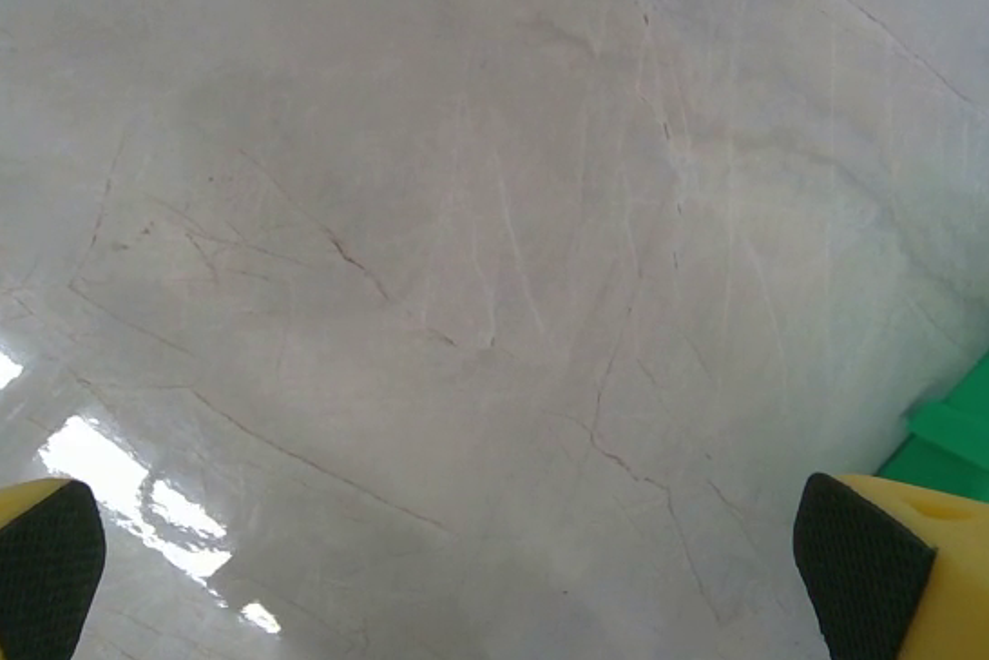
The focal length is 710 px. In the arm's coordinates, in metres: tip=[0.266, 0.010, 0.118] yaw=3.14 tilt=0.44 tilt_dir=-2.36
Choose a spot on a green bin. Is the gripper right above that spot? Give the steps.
Green bin: at (982, 425)
Going straight down, the gripper lands at: (324, 323)
Gap right in the picture ≈ 0.199 m
Gap up in the picture ≈ -0.042 m
Picture right, in the arm's axes = (cos(yaw), sin(yaw)) = (cos(3.14), sin(3.14)) = (-1.000, 0.002)
Picture up, in the arm's axes = (-sin(yaw), cos(yaw)) = (-0.002, -1.000)
Move = gap right × picture right + gap up × picture up = 0.199 × (-1.000, 0.002) + (-0.042) × (-0.002, -1.000) = (-0.199, 0.042) m
Target = tip + move = (0.266, 0.010) + (-0.199, 0.042) = (0.067, 0.052) m
Distance to move = √((-0.199)² + 0.042²) = 0.203 m
Lined up (within 0.02 m)? 0.203 ≥ 0.02, so no
